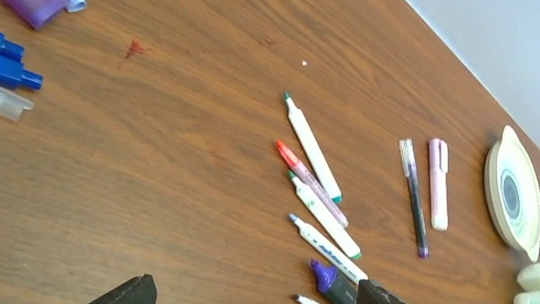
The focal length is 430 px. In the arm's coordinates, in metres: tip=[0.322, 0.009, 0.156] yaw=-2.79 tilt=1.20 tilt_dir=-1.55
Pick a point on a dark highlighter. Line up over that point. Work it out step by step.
Dark highlighter: pixel (335, 288)
Spot straight below the gripper: (105, 298)
Offset right in the image ~ 0.191 m
Offset up in the image ~ 0.016 m
Image right, in the arm's axes = (cos(yaw), sin(yaw)) = (cos(-2.79), sin(-2.79)) = (-0.939, -0.344)
Image up, in the arm's axes = (-sin(yaw), cos(yaw)) = (0.344, -0.939)
Move = offset right * image right + offset up * image up = 0.191 * (-0.939, -0.344) + 0.016 * (0.344, -0.939) = (-0.174, -0.081) m
Goal = tip + move = (0.322, 0.009) + (-0.174, -0.081) = (0.148, -0.072) m
Distance to move = sqrt((-0.174)**2 + (-0.081)**2) = 0.192 m
Lined up before moving (within 0.02 m)? 0.192 >= 0.02, so no
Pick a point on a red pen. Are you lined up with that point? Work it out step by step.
Red pen: pixel (291, 159)
Spot straight below the gripper: (105, 298)
Offset right in the image ~ 0.144 m
Offset up in the image ~ 0.123 m
Image right, in the arm's axes = (cos(yaw), sin(yaw)) = (cos(-2.79), sin(-2.79)) = (-0.939, -0.344)
Image up, in the arm's axes = (-sin(yaw), cos(yaw)) = (0.344, -0.939)
Move = offset right * image right + offset up * image up = 0.144 * (-0.939, -0.344) + 0.123 * (0.344, -0.939) = (-0.093, -0.165) m
Goal = tip + move = (0.322, 0.009) + (-0.093, -0.165) = (0.229, -0.156) m
Distance to move = sqrt((-0.093)**2 + (-0.165)**2) = 0.189 m
Lined up (within 0.02 m)? 0.189 >= 0.02, so no
